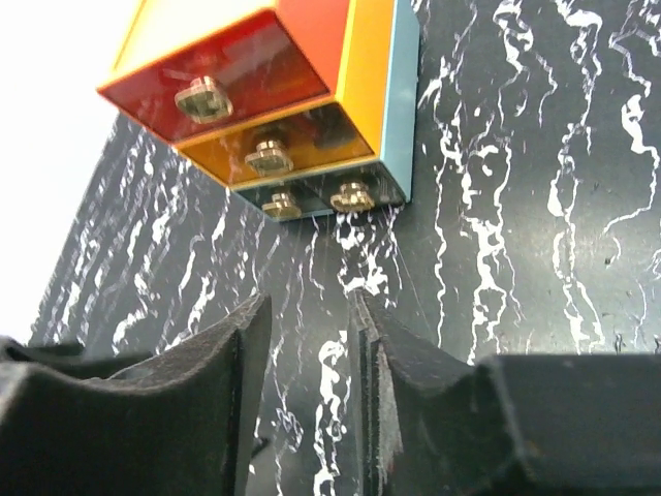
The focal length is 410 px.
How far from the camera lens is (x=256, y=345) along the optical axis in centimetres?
12.4

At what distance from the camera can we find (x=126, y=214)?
25.03 inches

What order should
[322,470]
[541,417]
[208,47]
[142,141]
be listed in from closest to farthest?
[541,417]
[208,47]
[322,470]
[142,141]

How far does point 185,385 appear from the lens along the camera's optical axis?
6.3 centimetres

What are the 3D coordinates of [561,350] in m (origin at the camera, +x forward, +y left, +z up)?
(0.277, -0.158, -0.068)

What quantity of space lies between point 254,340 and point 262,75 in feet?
0.632

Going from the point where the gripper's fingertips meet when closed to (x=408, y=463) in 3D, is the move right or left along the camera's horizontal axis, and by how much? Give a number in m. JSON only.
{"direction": "right", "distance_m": 0.021}

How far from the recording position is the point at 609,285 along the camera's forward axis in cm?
27.7

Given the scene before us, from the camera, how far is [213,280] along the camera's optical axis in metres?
0.477

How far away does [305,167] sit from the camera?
1.140ft

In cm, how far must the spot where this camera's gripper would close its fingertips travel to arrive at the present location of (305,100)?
17.2

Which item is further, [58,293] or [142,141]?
[142,141]

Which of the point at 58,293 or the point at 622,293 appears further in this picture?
the point at 58,293

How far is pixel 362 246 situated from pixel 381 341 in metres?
0.301

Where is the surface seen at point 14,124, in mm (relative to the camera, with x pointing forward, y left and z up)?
(658, 519, 209)

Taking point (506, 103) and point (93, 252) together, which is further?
point (93, 252)

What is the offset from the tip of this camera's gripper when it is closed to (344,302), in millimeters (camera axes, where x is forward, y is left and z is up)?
(229, -20, -30)

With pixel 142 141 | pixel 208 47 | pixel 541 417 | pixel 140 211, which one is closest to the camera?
pixel 541 417

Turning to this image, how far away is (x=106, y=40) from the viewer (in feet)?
2.560

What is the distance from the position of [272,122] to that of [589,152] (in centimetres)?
24.9

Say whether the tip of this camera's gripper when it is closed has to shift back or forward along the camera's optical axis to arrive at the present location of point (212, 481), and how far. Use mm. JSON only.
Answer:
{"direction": "back", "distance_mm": 74}

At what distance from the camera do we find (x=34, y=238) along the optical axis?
67.4 cm

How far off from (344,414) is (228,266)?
224 mm

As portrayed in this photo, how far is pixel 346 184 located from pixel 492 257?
13.7 cm

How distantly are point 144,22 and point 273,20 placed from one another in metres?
0.141

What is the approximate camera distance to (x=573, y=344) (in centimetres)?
27.5

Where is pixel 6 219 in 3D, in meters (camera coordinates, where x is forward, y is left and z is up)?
(0.644, 0.521, 0.052)
